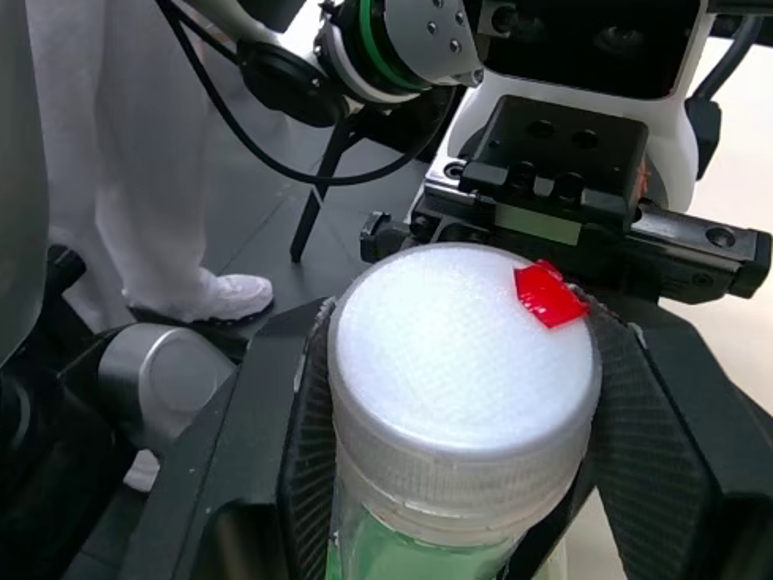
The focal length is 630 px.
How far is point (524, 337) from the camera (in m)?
0.085
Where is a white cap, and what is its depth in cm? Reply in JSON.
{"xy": [467, 400], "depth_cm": 7.8}
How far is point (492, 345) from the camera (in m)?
0.084
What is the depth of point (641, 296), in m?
0.131
